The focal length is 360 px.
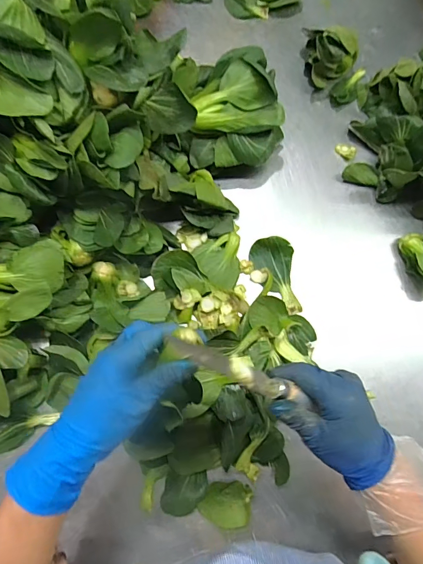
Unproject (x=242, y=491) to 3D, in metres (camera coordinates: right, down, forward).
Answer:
(0.037, 0.249, 0.433)

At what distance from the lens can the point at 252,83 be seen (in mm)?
461

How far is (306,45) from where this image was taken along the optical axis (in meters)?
0.576

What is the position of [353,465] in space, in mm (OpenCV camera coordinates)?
(116, 149, 295)

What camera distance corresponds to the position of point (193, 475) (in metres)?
0.430

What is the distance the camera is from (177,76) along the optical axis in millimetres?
467

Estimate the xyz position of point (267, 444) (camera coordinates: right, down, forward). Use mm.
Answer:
(66, 194, 434)

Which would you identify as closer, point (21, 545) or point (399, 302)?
point (21, 545)

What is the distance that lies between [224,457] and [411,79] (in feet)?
1.830

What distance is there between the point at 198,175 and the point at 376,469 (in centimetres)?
39.4

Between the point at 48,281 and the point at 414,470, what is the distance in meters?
0.405

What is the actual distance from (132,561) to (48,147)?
0.476 metres

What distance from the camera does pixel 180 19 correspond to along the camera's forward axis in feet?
1.964

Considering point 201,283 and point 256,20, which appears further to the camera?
point 256,20

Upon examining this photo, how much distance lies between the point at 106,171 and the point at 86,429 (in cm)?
27.4

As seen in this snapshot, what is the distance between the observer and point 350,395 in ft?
0.942

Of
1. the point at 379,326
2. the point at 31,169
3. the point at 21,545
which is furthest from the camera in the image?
the point at 379,326

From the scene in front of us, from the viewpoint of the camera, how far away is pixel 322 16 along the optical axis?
0.607 meters

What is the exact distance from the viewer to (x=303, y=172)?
21.35 inches

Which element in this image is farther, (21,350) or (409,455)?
(21,350)

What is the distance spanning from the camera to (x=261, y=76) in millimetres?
459

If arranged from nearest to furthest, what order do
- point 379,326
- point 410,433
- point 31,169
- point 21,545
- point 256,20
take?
point 21,545 < point 31,169 < point 410,433 < point 379,326 < point 256,20

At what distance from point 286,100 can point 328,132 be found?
0.085 metres
